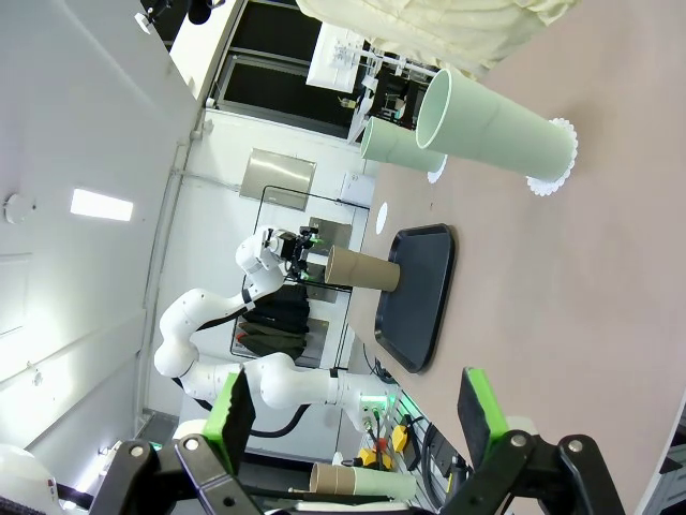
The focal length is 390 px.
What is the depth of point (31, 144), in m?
1.504
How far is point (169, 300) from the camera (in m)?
4.337
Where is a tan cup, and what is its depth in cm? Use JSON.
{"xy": [348, 268], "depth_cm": 83.0}
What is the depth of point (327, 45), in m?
2.961
